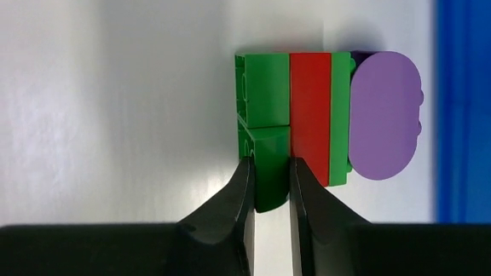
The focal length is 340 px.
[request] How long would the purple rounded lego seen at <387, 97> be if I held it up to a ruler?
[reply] 62 millimeters
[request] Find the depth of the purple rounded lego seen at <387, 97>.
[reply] 158 millimeters
